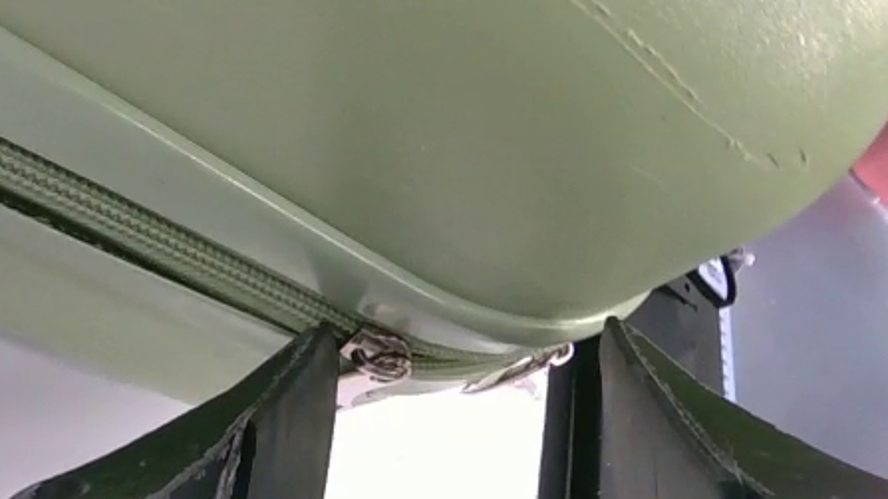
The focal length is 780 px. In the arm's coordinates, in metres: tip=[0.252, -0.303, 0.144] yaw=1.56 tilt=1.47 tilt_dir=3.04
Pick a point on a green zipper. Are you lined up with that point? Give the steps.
Green zipper: pixel (70, 211)
Going straight down, the gripper lands at: (469, 341)
Offset right in the image: about -0.070 m
Offset up in the image: about 0.009 m
Image right, in the arm's axes = (cos(yaw), sin(yaw)) = (cos(1.56), sin(1.56)) = (0.011, 1.000)
Image up, in the arm's axes = (-sin(yaw), cos(yaw)) = (-1.000, 0.011)
Move = offset right * image right + offset up * image up = -0.070 * (0.011, 1.000) + 0.009 * (-1.000, 0.011) = (-0.010, -0.070) m
New position = tip + move = (0.252, -0.303) + (-0.010, -0.070) = (0.242, -0.373) m
Length of the move = sqrt((-0.010)^2 + (-0.070)^2) = 0.071 m
Lined up (within 0.02 m)? 0.071 >= 0.02, so no
